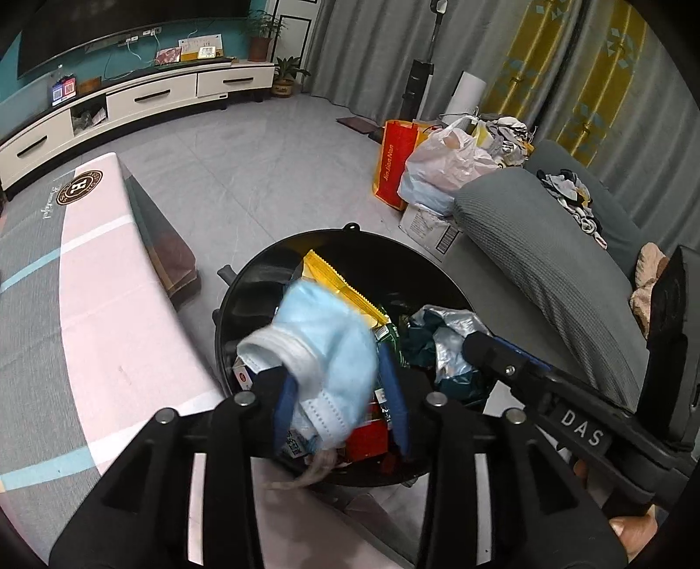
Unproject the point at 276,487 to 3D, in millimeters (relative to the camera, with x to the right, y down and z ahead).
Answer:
(-37, 121, 122)

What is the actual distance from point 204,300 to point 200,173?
65.0 cm

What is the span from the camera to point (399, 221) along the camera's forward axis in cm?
104.2

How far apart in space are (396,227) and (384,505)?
92.0cm

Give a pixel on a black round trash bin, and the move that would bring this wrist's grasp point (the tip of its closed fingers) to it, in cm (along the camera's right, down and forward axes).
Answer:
(350, 231), offset (1.1, -8.2, 12.1)

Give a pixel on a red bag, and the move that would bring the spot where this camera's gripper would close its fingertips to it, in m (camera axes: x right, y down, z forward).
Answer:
(393,166), offset (0.216, -0.490, 0.848)

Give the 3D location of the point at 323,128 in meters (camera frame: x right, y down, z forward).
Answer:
(-0.098, -0.991, 1.536)

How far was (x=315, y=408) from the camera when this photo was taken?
0.098 meters

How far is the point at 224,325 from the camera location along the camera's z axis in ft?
0.552

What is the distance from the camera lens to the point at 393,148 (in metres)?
0.933

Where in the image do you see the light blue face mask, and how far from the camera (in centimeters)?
(323,332), 10.9 centimeters

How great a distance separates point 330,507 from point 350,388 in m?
0.105

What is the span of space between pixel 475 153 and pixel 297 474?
0.991 meters

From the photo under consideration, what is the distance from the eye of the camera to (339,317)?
0.117 m

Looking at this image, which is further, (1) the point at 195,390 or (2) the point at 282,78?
(2) the point at 282,78

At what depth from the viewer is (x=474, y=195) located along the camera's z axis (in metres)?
0.548

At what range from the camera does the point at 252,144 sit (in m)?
1.213

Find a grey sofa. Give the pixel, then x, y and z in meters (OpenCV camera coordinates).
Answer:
(546, 262), at (0.430, -0.041, 0.435)

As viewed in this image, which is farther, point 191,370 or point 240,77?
point 240,77

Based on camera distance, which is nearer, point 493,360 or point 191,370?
point 493,360

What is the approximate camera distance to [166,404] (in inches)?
5.22
